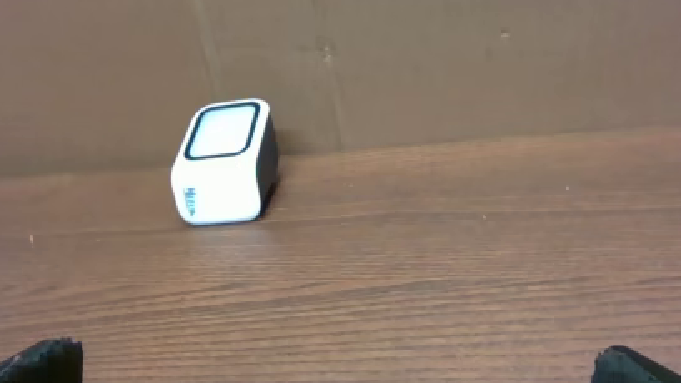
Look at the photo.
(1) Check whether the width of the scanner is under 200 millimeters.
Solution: Yes.
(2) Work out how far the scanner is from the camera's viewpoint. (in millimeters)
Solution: 523 millimeters.
